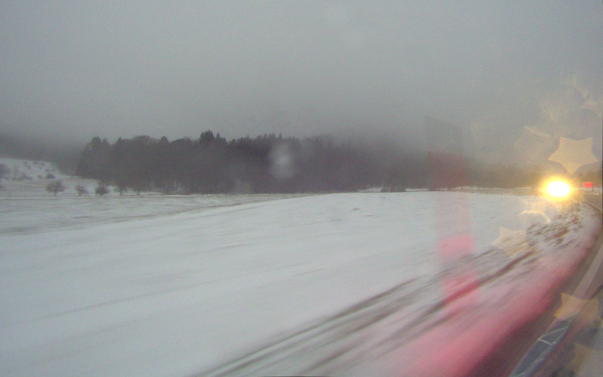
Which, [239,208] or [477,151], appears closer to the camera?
[477,151]

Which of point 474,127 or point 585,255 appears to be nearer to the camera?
point 474,127

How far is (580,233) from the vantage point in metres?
10.1

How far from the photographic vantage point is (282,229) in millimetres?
14870

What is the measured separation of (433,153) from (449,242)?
8370 mm

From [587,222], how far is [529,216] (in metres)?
5.83

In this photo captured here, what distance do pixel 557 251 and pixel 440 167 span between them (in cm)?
600

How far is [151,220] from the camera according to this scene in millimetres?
18167

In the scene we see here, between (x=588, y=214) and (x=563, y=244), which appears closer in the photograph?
(x=563, y=244)

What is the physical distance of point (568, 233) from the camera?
10.1 m

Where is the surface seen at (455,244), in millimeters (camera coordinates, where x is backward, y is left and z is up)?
(-10429, -5280, -1907)

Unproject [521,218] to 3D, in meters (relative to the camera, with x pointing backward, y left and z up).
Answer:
(-18.15, -13.02, -1.88)

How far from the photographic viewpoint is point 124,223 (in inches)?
665

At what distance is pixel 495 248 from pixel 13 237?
17512 millimetres

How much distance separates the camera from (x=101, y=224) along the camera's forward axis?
16.3m

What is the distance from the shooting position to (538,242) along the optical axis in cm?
938

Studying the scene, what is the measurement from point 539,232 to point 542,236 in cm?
119

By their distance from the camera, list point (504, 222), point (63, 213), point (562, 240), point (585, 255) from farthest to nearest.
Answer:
point (63, 213)
point (504, 222)
point (562, 240)
point (585, 255)

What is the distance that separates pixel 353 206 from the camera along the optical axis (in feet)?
93.9

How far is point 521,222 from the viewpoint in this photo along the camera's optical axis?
52.6ft

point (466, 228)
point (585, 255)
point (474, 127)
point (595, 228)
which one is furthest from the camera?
point (466, 228)

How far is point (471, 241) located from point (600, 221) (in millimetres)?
8396

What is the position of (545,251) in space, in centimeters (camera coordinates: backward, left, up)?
(-773, -615, -159)
